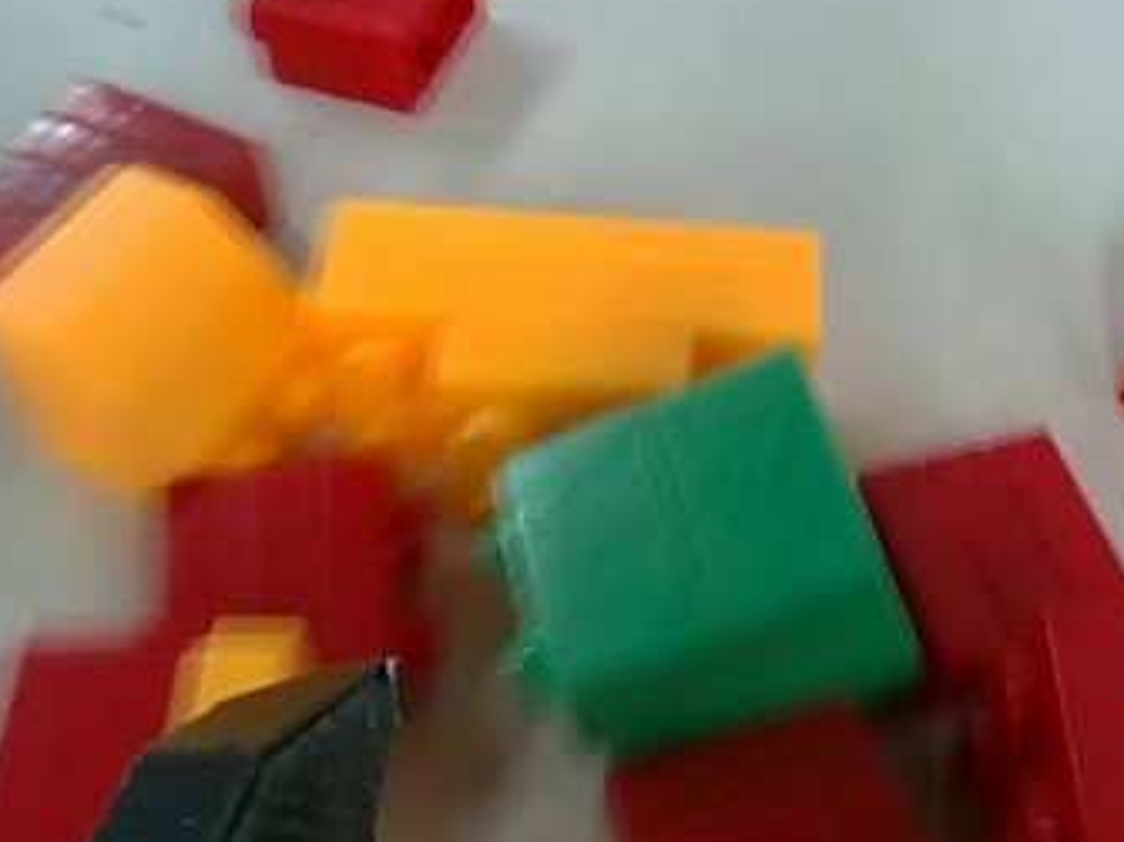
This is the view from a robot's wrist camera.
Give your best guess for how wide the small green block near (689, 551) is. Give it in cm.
3.9 cm
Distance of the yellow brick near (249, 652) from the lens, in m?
0.136 m
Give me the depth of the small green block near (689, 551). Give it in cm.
13.9 cm
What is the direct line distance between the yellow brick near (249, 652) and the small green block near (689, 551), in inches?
1.8 in
